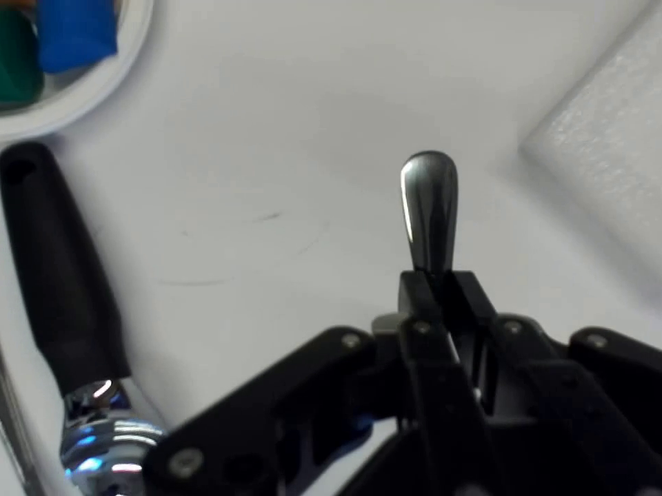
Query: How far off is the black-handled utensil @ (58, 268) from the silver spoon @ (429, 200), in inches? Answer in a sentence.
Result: It comes to 6.6 inches.
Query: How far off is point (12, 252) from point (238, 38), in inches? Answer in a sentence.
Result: It comes to 5.8 inches.
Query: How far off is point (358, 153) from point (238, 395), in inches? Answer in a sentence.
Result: It comes to 7.2 inches.
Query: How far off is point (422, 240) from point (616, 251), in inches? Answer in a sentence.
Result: It comes to 6.5 inches.
